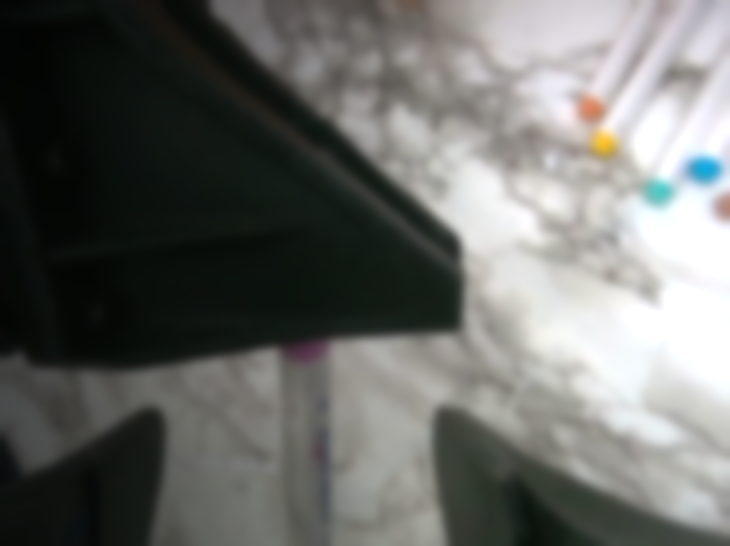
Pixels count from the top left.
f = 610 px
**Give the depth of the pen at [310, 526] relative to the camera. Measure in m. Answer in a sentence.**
The pen at [310, 526] appears at a camera distance of 0.164m.

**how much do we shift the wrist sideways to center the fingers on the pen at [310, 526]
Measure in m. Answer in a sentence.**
I need to move sideways to line up with the pen at [310, 526], and the move is 0.002m to the right.

